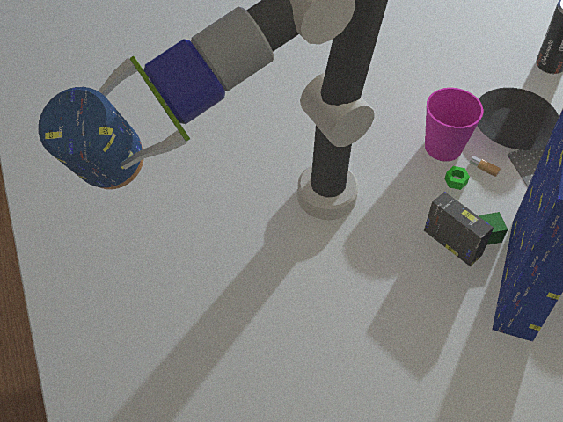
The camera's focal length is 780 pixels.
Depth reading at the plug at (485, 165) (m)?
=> 1.24 m.
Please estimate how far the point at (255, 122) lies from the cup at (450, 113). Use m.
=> 0.32 m.
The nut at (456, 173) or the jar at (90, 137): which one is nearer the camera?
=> The jar.
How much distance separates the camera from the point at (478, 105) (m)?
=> 1.21 m.
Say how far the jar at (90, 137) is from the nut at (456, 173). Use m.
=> 0.65 m.
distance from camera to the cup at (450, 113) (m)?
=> 1.27 m.
